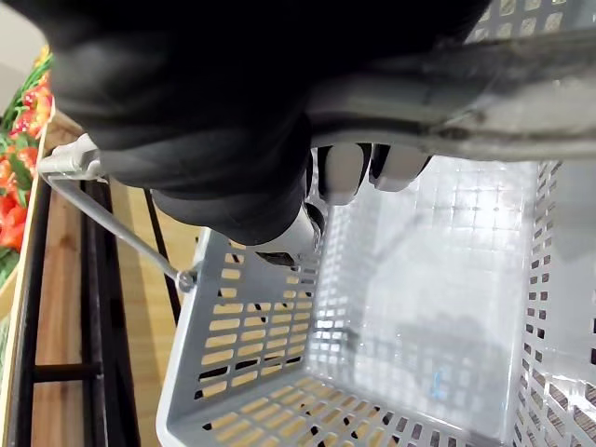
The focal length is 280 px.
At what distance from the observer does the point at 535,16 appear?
197 millimetres

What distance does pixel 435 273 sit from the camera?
299 mm

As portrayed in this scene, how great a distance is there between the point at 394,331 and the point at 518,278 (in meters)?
0.127

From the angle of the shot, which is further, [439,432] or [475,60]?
[439,432]

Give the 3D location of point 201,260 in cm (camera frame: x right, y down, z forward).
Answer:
(-7.4, 2.2, 23.4)

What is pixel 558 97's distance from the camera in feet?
0.159

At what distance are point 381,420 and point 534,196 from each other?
25.7 centimetres

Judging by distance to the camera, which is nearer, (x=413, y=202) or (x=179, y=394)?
(x=179, y=394)

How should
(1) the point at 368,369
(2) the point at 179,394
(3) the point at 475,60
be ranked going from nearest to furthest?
(3) the point at 475,60
(2) the point at 179,394
(1) the point at 368,369

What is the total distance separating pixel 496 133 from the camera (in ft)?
0.180

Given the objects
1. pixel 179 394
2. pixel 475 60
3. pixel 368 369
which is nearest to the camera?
pixel 475 60

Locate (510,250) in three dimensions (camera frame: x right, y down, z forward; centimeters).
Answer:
(21.0, 1.5, 26.7)

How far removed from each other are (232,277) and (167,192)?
0.680 feet

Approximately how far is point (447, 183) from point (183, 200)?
0.313 metres

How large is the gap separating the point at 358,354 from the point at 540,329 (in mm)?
170

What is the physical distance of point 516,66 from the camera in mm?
50

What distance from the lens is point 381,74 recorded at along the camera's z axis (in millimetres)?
58

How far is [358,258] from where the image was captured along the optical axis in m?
0.346

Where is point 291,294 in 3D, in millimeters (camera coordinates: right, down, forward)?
(2, 72, 333)

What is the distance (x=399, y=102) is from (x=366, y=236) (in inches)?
11.63

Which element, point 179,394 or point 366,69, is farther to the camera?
point 179,394

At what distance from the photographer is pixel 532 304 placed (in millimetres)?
240

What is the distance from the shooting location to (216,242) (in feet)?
0.777
